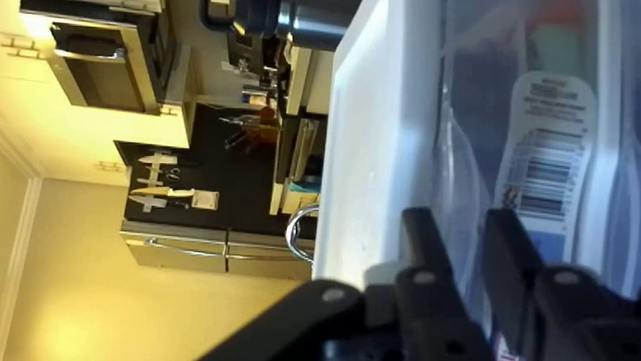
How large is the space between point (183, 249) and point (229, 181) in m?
0.424

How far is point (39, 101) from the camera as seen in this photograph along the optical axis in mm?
2836

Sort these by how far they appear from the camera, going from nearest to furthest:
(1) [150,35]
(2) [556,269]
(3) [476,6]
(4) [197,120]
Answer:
(2) [556,269] → (3) [476,6] → (1) [150,35] → (4) [197,120]

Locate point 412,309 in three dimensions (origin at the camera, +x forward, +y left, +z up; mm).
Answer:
(115, -17, -23)

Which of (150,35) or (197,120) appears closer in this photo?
(150,35)

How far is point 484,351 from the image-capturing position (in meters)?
0.096

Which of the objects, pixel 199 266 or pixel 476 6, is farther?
pixel 199 266

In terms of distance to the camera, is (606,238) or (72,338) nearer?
(606,238)

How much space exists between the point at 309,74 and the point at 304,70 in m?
0.052

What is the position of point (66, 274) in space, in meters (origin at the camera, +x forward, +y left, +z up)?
(3.524, 1.376, -0.512)

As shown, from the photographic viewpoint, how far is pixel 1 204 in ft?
11.136

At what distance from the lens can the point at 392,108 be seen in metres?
0.174

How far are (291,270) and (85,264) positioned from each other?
115.0cm

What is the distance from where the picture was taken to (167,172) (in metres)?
3.147

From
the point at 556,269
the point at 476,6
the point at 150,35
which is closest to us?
the point at 556,269

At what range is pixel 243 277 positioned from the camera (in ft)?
11.496

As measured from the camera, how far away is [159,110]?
2.742 metres

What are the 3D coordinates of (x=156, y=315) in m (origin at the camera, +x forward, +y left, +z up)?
(3.458, 0.881, -0.726)

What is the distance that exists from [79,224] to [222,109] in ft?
3.721

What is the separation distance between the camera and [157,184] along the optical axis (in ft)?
10.283

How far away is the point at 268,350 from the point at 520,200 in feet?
0.315

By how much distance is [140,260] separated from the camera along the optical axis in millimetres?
3439

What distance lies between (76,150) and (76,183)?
1.428ft
